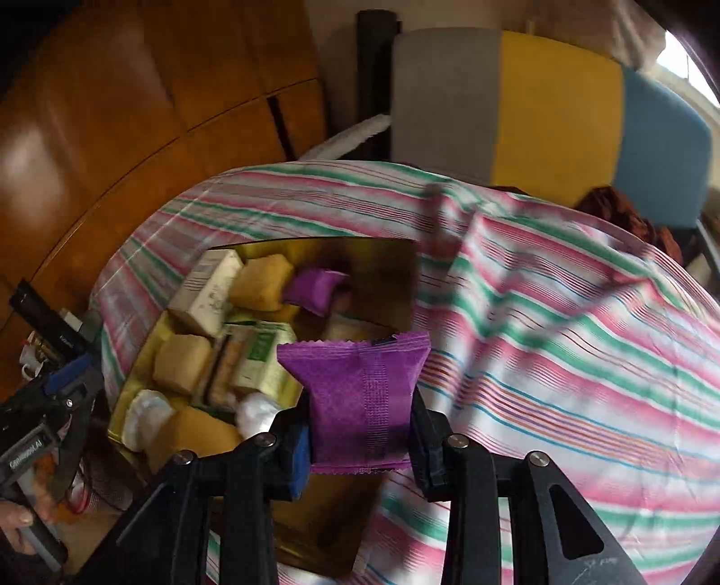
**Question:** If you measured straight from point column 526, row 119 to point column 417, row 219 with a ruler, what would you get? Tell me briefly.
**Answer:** They're about 58.9 centimetres apart.

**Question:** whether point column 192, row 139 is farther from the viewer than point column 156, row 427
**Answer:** yep

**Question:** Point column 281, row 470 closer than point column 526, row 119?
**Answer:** yep

